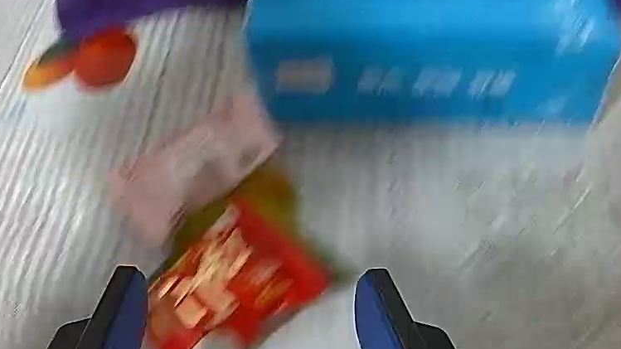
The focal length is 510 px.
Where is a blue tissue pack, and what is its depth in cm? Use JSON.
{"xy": [398, 12], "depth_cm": 18.5}
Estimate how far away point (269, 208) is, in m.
0.220
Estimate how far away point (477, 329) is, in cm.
16.8
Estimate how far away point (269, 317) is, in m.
0.178
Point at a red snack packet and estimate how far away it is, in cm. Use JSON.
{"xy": [246, 271], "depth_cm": 18.1}
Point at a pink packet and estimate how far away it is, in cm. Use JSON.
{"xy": [205, 162], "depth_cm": 21.0}
